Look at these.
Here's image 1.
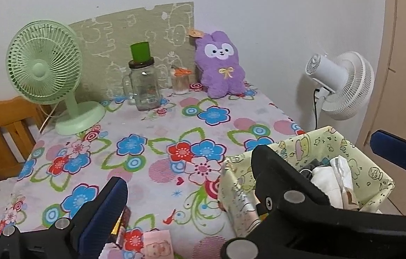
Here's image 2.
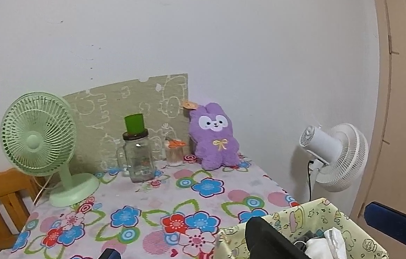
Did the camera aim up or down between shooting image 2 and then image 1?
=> Down
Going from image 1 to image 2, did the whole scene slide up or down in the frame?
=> Down
